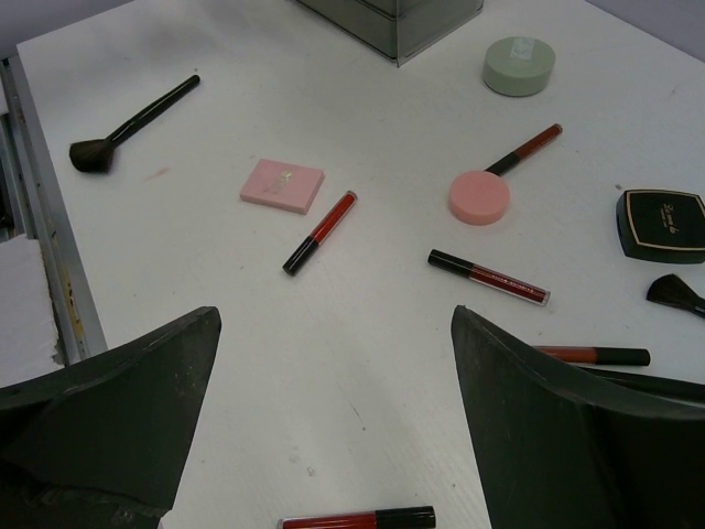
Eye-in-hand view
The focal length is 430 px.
- nearest pick (point 487,311, point 26,119): Point 487,311.
- point 615,132 observed depth: 44.7 cm.
- deeper object, point 52,168 vs point 310,279: Point 52,168.
- farther item, point 451,387 vs point 487,211: Point 487,211.
- point 451,387–point 310,279 distance: 15.2 cm.
- Distance (point 52,168, point 487,311): 51.5 cm.
